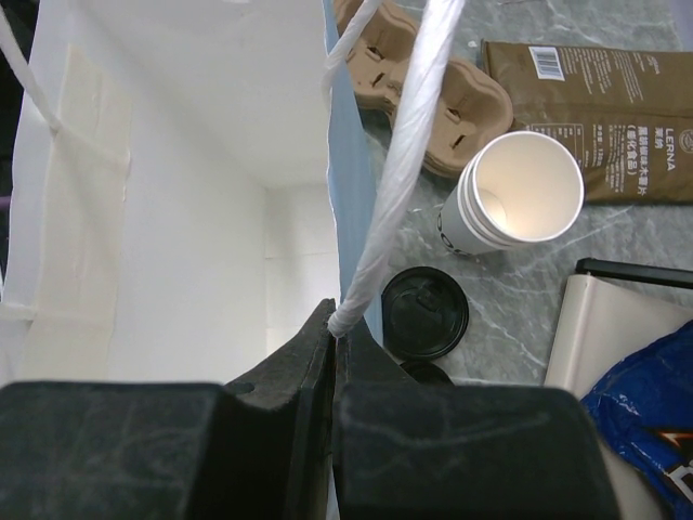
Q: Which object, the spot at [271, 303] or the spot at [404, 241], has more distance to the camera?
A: the spot at [404, 241]
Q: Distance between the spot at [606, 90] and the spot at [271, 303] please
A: 17.1 inches
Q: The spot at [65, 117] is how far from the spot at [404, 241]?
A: 13.0 inches
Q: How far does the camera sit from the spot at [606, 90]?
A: 18.6 inches
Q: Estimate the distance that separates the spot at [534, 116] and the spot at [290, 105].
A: 11.7 inches
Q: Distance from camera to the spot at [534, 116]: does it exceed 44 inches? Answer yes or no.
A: no
